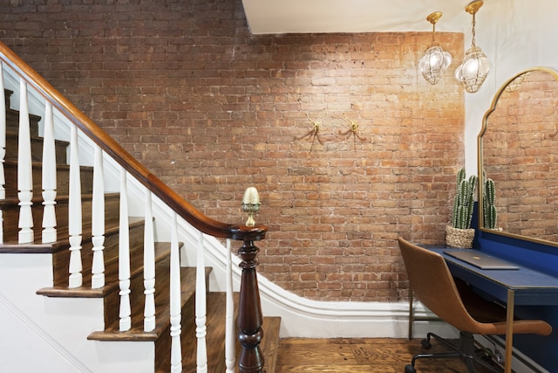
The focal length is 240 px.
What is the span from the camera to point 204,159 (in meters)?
2.11

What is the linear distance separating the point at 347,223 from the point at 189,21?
220 centimetres

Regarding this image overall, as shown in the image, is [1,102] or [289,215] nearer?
[1,102]

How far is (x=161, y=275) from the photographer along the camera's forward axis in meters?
1.72

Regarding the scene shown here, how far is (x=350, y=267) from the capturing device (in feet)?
6.93

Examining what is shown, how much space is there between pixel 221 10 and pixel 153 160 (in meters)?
1.41

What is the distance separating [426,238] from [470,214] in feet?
1.22

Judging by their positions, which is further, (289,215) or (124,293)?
(289,215)

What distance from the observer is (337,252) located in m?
2.11

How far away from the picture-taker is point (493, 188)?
1.88 metres

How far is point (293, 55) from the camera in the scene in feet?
6.88

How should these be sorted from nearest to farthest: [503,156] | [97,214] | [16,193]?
1. [97,214]
2. [16,193]
3. [503,156]

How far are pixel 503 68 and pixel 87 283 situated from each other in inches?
122

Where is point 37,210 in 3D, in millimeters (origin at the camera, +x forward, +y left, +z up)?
(1466, 1447, -147)

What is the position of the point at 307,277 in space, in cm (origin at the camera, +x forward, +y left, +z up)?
(211, -24, -78)

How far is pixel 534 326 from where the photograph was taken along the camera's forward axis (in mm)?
1392

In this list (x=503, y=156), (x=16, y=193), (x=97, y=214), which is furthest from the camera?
(x=503, y=156)

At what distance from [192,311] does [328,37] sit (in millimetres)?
2369

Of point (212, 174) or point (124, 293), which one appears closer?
point (124, 293)

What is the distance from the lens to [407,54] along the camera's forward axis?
2.09 meters

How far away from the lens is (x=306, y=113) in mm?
2094

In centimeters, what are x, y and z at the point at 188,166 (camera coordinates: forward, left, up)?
(211, 78, 17)

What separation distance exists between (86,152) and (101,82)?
62cm
